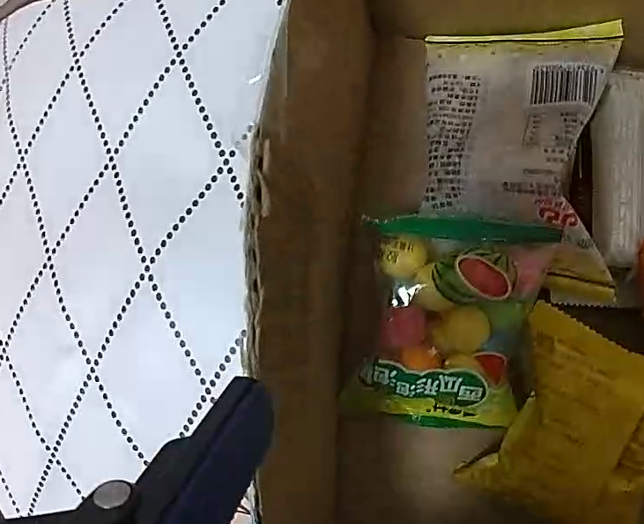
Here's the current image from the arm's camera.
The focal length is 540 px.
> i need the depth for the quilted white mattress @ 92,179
Around 26 centimetres.
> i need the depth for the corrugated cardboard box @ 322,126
Around 17 centimetres.
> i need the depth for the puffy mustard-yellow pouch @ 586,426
Around 17 centimetres.
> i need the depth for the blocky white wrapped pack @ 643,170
Around 19 centimetres.
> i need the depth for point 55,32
Around 27 centimetres.
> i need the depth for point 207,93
Around 25 centimetres.
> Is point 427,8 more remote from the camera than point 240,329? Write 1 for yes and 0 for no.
0
